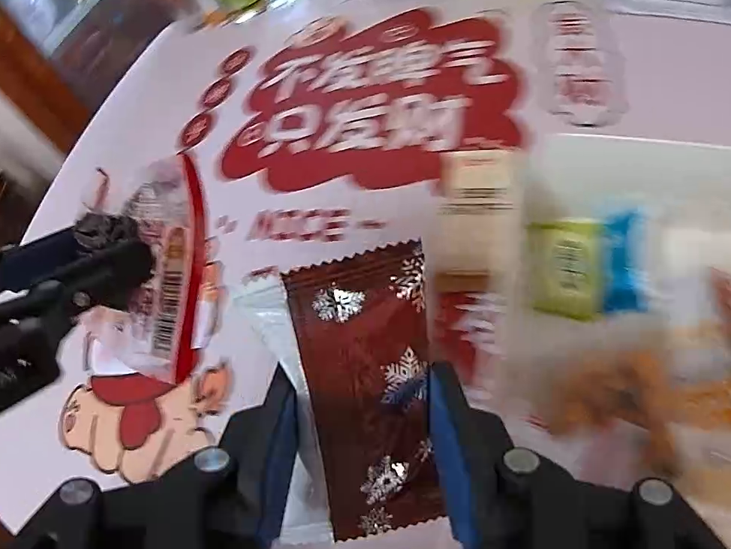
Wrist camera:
(1) With the camera held level facing north, which way from centre lies the beige boxed snack, west or east?
Solution: east
(2) Which side of centre would the beige boxed snack appear on in a copy of this photo wrongly mirrored left-to-right twice, left or right?
Solution: right
(3) In 'the brown snowflake-print snack packet at column 362, row 375 is ___ the camera than the beige boxed snack', which phrase, farther from or closer to, would make the sentence right?
Solution: closer to
(4) If pixels are streamed from the bottom row upward, does the brown snowflake-print snack packet at column 362, row 375 arrive before the beige boxed snack?
Solution: yes
